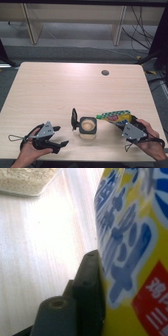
point (82, 171) camera distance: 24.6cm
deeper of point (1, 306) and point (76, 231): Point (76, 231)
point (89, 234) distance from point (35, 237): 5.6cm
point (84, 204) z distance from camera: 22.9cm
measured depth of point (35, 237): 18.4cm
point (63, 180) camera depth: 22.5cm
real distance point (82, 171) to point (1, 306): 16.3cm
sensor-to-point (89, 234) distance: 21.8cm
